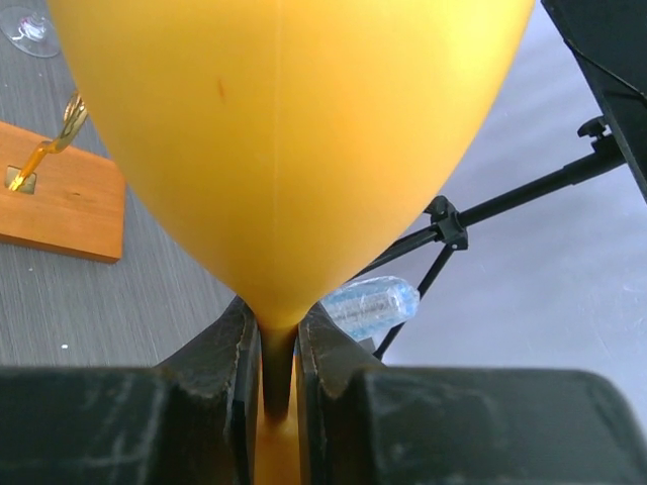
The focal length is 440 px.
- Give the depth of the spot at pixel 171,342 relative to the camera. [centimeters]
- 48.2cm.
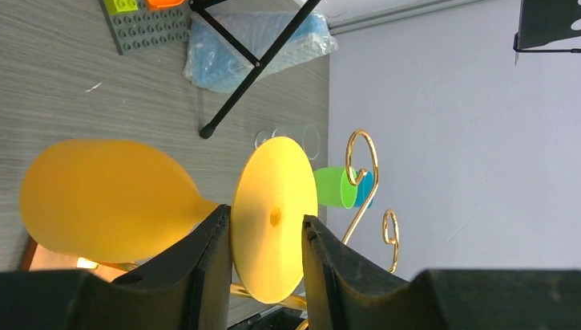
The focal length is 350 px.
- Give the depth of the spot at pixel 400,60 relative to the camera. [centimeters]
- 95.0cm.
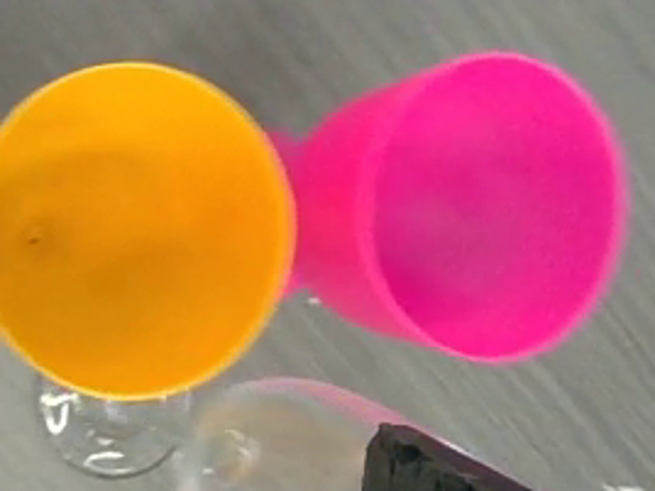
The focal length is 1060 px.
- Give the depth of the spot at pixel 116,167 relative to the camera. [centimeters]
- 27.8cm.
